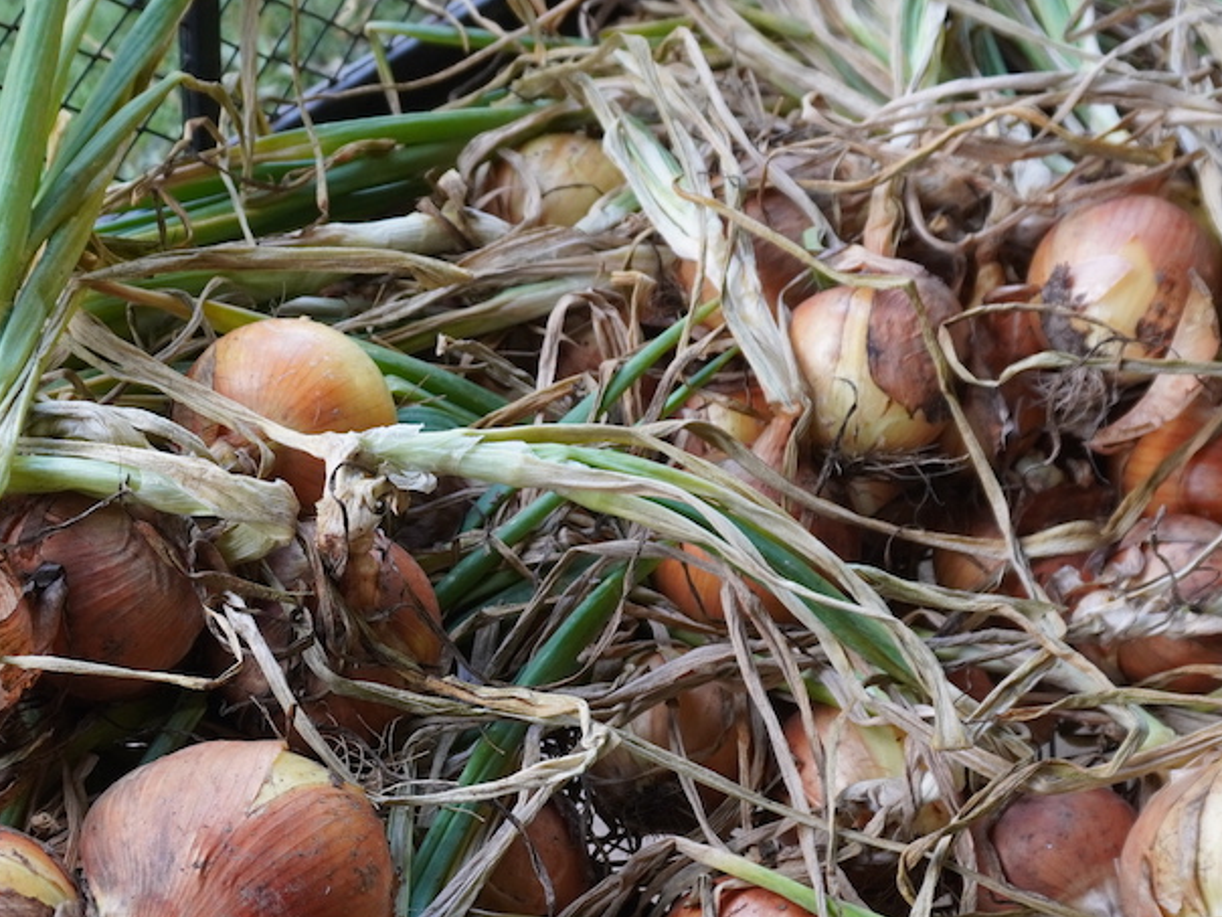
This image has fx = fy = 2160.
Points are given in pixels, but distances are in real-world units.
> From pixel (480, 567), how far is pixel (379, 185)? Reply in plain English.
distance from pixel (480, 567) to pixel (379, 185) is roughly 0.223 metres
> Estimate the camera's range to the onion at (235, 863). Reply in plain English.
The camera depth at the onion at (235, 863) is 0.534 metres.
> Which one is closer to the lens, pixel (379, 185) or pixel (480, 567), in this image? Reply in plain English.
Comparing pixel (379, 185) with pixel (480, 567), the nearer to the camera is pixel (480, 567).
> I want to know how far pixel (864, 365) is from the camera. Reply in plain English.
From where the picture was taken, pixel (864, 365) is about 0.730 metres away.
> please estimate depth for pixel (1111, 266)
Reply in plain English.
Pixel (1111, 266) is at a depth of 0.758 metres.
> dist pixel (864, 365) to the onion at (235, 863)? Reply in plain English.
Going straight from pixel (864, 365) to the onion at (235, 863) covers 0.320 metres.
